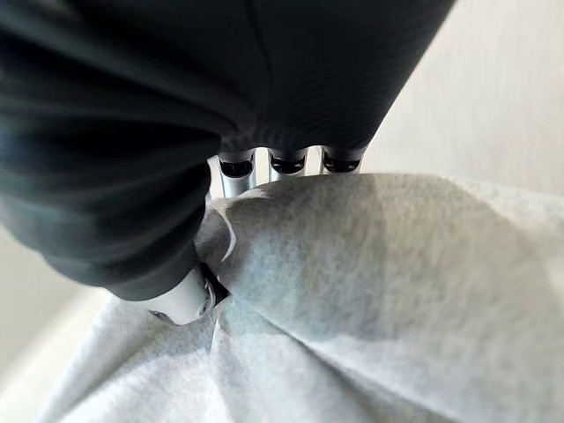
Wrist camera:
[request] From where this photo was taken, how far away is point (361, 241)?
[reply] About 10.7 centimetres.
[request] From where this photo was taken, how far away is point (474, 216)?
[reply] About 10.2 centimetres.
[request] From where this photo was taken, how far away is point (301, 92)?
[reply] About 6.3 centimetres.
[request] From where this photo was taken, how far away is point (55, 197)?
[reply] About 4.7 centimetres.
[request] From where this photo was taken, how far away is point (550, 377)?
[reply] About 7.3 centimetres.
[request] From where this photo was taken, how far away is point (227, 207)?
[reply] About 11.9 centimetres.
